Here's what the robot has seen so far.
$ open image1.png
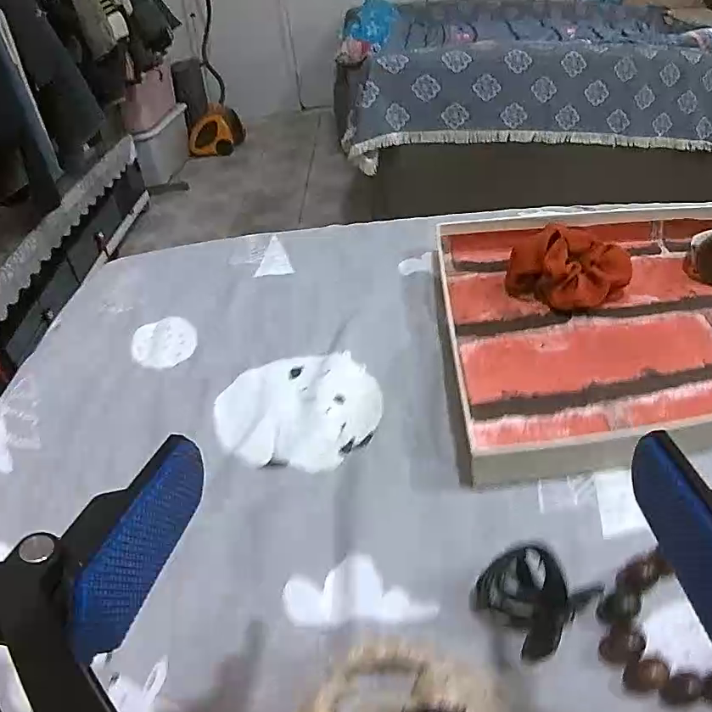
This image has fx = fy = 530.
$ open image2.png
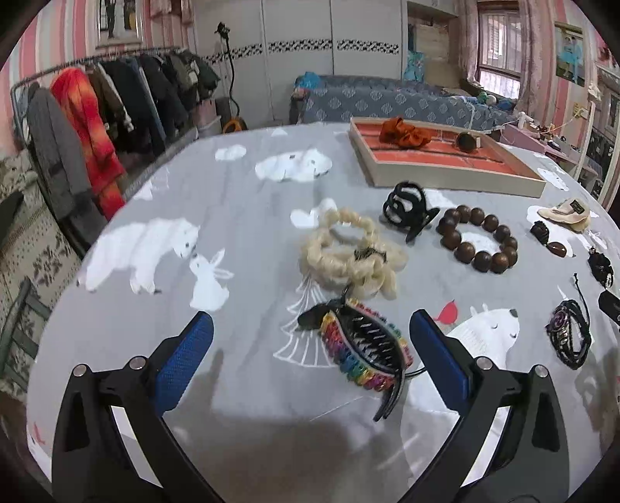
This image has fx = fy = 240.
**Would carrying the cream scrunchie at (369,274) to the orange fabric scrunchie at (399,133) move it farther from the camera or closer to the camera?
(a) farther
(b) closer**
a

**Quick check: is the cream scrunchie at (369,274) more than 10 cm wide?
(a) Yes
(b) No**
b

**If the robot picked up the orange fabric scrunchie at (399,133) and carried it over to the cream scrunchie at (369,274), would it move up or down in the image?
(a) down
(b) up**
a

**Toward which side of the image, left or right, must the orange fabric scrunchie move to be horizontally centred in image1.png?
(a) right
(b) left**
b

